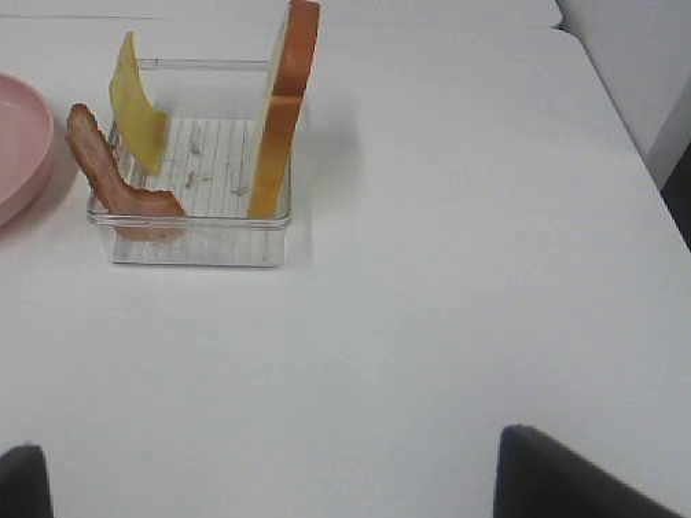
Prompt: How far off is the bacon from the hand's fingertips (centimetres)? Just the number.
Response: 36.6

